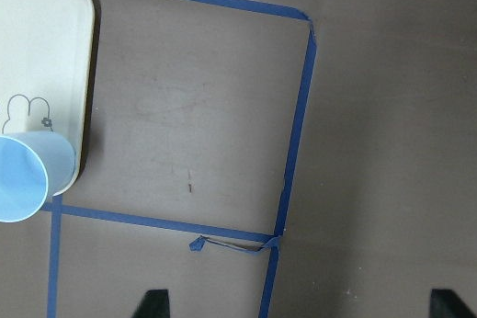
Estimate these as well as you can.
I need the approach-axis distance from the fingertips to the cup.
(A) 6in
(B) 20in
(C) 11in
C
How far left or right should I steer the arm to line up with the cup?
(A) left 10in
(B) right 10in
A
